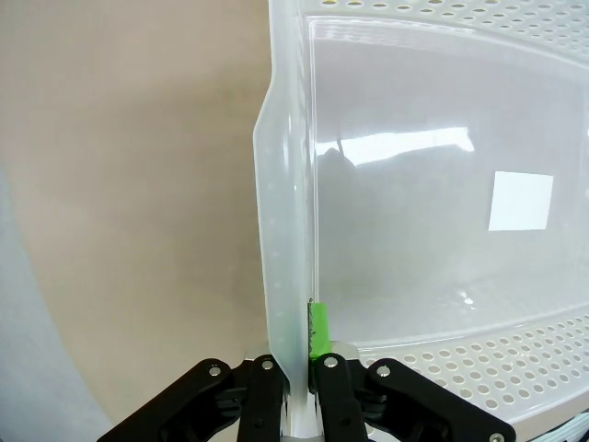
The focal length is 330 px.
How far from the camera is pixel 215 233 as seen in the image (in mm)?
175

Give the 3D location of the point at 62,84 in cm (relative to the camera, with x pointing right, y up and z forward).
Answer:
(-13.3, 8.1, 14.6)

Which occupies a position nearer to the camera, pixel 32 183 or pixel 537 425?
pixel 32 183

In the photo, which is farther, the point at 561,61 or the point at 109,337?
the point at 109,337

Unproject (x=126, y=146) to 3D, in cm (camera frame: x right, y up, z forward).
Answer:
(-8.9, 4.2, 15.9)

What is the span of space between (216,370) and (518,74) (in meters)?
0.207

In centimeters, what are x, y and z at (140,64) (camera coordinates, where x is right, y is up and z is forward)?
(-8.0, 8.3, 14.6)

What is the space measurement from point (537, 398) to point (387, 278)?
11.8 centimetres

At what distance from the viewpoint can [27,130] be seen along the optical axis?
154 millimetres

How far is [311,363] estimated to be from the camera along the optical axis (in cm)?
10.7

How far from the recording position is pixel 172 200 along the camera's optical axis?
0.555 feet

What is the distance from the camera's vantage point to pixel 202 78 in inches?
5.89

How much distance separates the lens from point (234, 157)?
162 millimetres

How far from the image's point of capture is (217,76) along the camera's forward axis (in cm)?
14.9

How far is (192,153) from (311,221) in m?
0.070

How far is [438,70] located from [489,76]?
3.2cm

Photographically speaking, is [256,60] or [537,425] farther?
[537,425]

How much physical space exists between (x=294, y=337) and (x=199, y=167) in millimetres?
102

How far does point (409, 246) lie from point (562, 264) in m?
0.130

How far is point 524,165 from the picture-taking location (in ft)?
0.531

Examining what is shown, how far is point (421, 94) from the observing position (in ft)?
0.497
